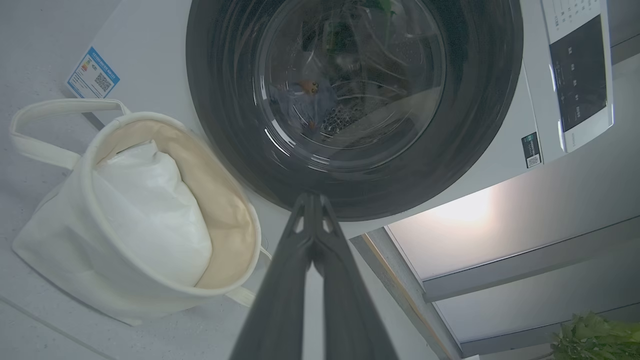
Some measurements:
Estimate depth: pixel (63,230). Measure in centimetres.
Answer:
28 centimetres.
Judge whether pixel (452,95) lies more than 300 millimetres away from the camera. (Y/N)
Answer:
Y.
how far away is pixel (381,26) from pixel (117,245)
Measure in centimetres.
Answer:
46 centimetres.
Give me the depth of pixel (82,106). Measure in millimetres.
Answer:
368 millimetres.
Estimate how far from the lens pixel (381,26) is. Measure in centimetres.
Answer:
38 centimetres.
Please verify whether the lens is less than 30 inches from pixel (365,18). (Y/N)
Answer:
Y.
